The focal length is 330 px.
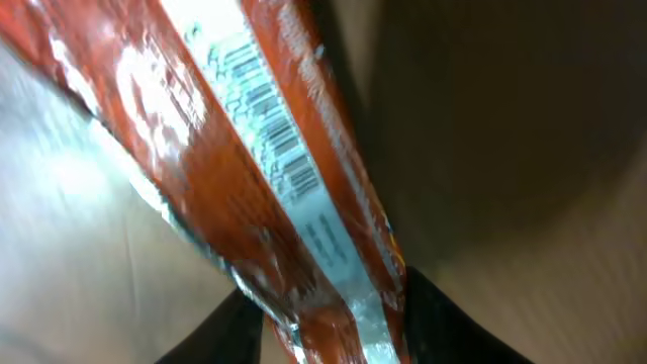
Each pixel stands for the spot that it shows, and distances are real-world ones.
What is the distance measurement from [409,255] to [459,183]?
2.7 centimetres

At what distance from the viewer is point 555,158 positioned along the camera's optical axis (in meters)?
0.099

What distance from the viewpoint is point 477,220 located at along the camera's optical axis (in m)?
0.104

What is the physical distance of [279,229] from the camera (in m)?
0.070

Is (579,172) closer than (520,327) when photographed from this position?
Yes

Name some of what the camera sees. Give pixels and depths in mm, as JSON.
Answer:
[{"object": "packet", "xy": [253, 182], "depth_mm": 66}]

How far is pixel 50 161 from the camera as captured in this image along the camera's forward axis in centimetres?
7.5

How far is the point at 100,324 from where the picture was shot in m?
0.096

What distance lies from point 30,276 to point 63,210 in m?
0.023

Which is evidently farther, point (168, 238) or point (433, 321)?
point (168, 238)

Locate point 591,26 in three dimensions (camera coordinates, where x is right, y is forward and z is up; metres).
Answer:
(0.069, 0.083, 0.039)

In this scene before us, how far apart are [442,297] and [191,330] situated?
0.077 m

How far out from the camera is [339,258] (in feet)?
0.246

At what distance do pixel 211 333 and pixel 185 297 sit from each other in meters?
0.042

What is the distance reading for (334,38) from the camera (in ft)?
0.242

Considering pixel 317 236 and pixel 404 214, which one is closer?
pixel 317 236

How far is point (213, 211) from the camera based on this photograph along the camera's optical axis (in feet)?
0.220

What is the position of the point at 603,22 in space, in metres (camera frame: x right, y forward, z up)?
(0.072, 0.083, 0.040)
